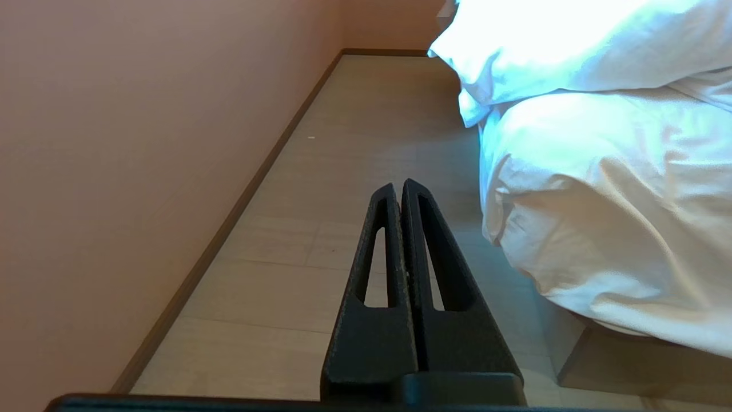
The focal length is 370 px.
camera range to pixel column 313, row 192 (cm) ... 125.6
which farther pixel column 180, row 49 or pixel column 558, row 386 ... pixel column 180, row 49
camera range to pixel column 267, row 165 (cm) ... 135.2
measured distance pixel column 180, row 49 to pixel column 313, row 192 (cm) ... 57.0
